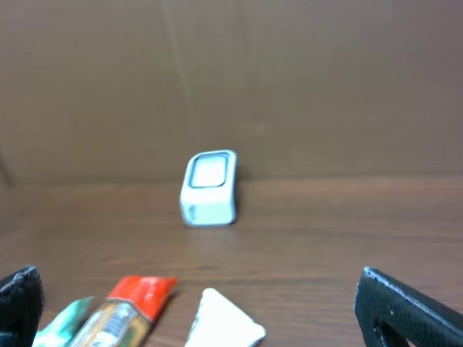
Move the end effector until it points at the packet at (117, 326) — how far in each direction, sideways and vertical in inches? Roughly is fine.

4 inches left, 10 inches down.

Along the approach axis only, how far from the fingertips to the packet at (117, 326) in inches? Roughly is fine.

7 inches.

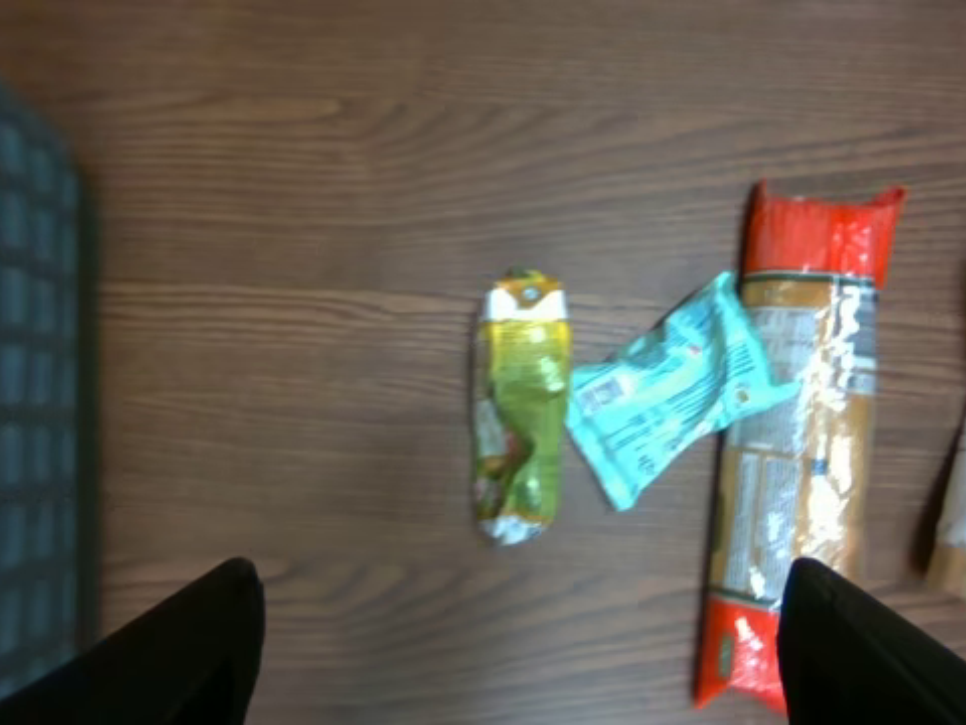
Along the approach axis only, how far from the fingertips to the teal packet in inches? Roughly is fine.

10 inches.

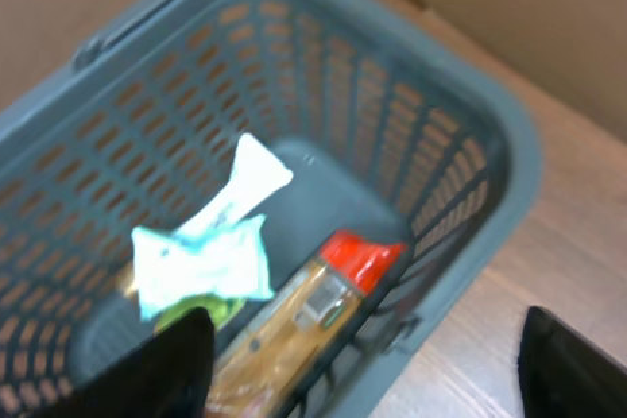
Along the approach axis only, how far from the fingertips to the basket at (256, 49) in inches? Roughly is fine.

13 inches.

